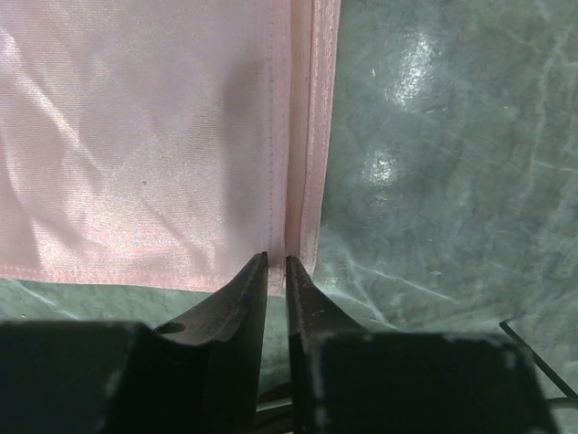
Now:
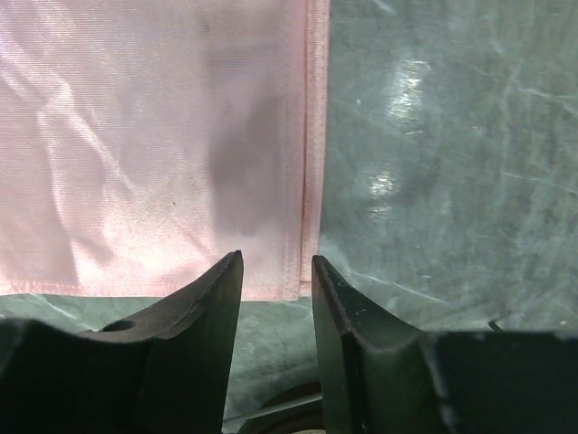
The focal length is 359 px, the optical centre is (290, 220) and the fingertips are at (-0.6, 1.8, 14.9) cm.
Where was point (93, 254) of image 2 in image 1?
[56, 236]
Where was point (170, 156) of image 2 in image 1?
[137, 128]
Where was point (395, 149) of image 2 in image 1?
[412, 129]
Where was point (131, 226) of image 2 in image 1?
[97, 206]
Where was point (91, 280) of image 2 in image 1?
[54, 264]
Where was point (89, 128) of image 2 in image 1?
[41, 92]
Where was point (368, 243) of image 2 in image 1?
[375, 235]
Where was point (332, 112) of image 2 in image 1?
[342, 84]
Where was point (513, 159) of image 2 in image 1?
[546, 146]
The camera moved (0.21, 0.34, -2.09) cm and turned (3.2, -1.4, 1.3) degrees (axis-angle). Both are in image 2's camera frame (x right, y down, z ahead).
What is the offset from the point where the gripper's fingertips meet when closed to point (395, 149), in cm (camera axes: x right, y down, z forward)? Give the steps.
Match in image 1: (412, 129)
Lens distortion: small
Without the rotation = (412, 129) rotated by (-3.2, 1.4, -1.3) degrees = (418, 147)
Disparity in x = 418 - 395 = 23 px
Pixels from centre = 418 - 290 = 128 px
Depth = (focal length × move right - pixels from centre × move ahead) / disparity = (359 × 0.21 - 128 × (-2.09)) / 23 = (75.39 - (-267.52)) / 23 = 342.91 / 23 = 14.9 cm
Right of the camera = (x - centre x) × depth / focal length = (395 - 290) × 14.9 / 359 = 4.4 cm
Down from the camera = (y - centre y) × depth / focal length = (149 - 220) × 14.9 / 359 = -2.9 cm
From the fingertips = (right, down, depth) - fingertips = (4.4, -2.9, 14.9) - (-0.6, 1.8, 14.9) = (5.0, -4.7, 0.0) cm
If I closed now, would that point be between the fingertips? no
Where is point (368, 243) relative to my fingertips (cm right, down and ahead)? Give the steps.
Match in image 1: (375, 235)
Lens distortion: small
Without the rotation = (375, 235) rotated by (-3.2, 1.4, -1.3) degrees = (385, 253)
Disparity in x = 385 - 368 = 17 px
Pixels from centre = 385 - 290 = 95 px
Depth = (focal length × move right - pixels from centre × move ahead) / disparity = (359 × 0.21 - 95 × (-2.09)) / 17 = (75.39 - (-198.55)) / 17 = 273.94 / 17 = 16.1 cm
Right of the camera = (x - centre x) × depth / focal length = (368 - 290) × 16.1 / 359 = 3.5 cm
Down from the camera = (y - centre y) × depth / focal length = (243 - 220) × 16.1 / 359 = 1.0 cm
From the fingertips = (right, down, depth) - fingertips = (3.5, 1.0, 16.1) - (-0.6, 1.8, 14.9) = (4.1, -0.8, 1.2) cm
If I closed now, would that point be between the fingertips? maybe
